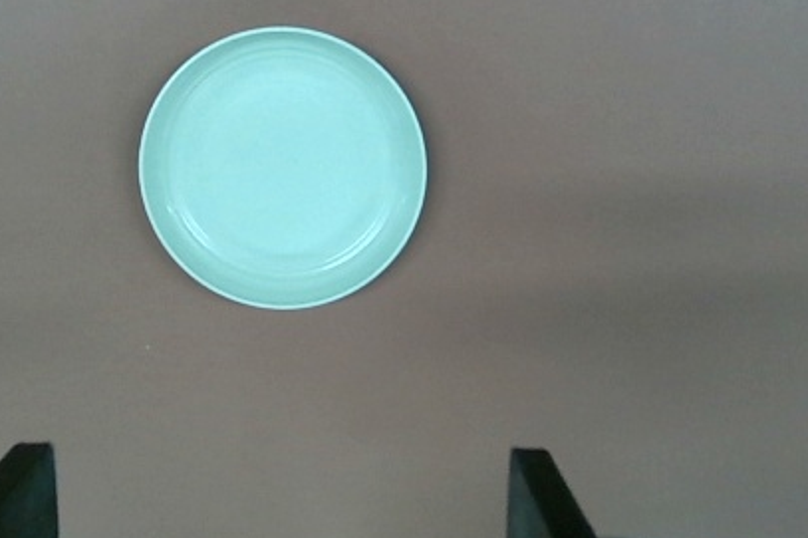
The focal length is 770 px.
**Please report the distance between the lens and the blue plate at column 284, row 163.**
21.7 inches.

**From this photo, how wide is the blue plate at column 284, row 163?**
7.8 inches.

